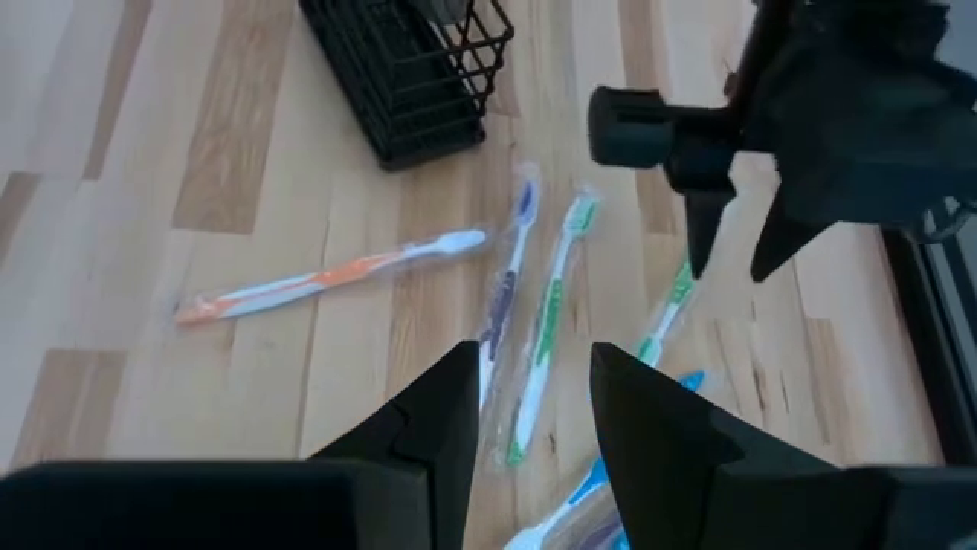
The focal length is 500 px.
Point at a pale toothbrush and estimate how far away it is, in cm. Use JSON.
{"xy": [577, 222], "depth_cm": 34.5}
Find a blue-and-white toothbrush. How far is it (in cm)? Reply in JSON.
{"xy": [591, 483], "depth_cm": 28.6}
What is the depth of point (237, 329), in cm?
28.2
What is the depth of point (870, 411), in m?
0.358
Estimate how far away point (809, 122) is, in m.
0.177
